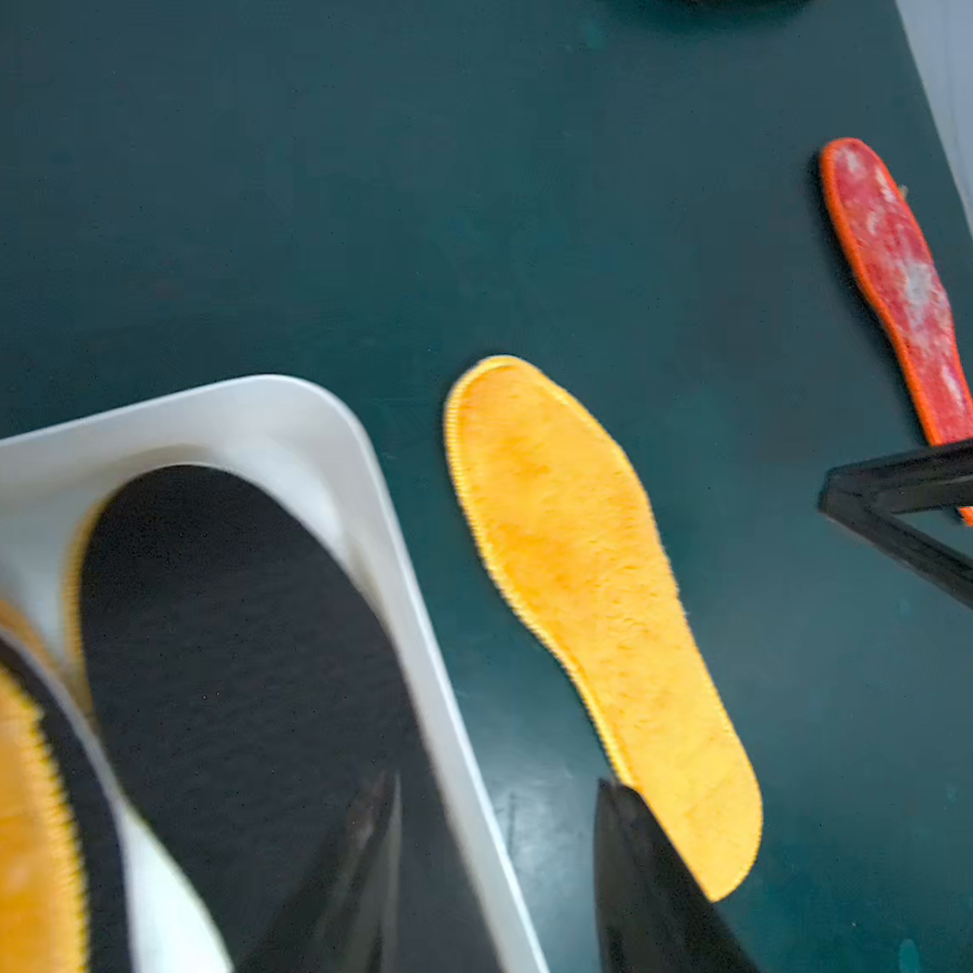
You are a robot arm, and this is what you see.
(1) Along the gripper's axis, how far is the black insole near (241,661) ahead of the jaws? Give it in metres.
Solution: ~0.062 metres
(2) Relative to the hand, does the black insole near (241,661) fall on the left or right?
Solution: Left
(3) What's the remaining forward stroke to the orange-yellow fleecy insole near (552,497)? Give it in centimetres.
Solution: ~14.6 centimetres
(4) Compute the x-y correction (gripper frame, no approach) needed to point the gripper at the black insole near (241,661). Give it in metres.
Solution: Left by 0.074 metres / down by 0.024 metres
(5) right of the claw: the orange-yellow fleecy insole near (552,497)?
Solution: Yep
